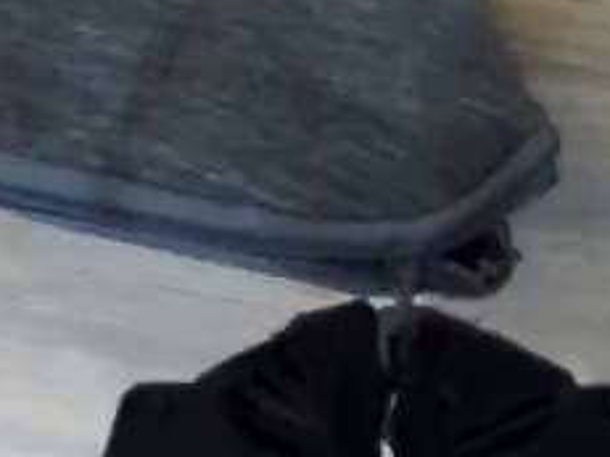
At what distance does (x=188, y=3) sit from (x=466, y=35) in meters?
0.060

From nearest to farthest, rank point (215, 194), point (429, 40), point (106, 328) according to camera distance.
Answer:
point (215, 194), point (429, 40), point (106, 328)

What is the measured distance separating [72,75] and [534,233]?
0.131 m

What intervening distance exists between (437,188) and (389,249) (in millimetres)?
16

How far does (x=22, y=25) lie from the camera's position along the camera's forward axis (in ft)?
0.663

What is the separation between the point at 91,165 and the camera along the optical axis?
0.613 ft

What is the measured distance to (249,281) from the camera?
0.965 feet

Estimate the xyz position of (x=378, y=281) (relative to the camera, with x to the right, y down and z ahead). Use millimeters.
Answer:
(16, 12, 212)

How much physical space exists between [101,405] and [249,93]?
171 mm

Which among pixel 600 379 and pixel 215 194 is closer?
pixel 215 194

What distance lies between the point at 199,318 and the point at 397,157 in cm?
13.0

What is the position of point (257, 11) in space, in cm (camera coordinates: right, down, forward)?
(-1.0, -4.6, 20.7)

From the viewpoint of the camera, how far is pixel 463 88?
20.5 centimetres

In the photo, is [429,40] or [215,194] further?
[429,40]

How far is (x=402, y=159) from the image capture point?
0.193 metres

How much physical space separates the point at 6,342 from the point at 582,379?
188mm

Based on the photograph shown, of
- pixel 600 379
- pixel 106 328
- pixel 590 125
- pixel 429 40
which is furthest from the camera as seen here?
pixel 106 328

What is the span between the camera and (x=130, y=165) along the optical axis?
0.613ft

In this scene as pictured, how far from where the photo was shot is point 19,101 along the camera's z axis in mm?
193

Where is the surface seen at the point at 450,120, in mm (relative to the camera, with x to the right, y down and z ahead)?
(30, -22, 200)

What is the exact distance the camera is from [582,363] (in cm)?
27.3

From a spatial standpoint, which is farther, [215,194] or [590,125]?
[590,125]

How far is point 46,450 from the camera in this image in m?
0.345
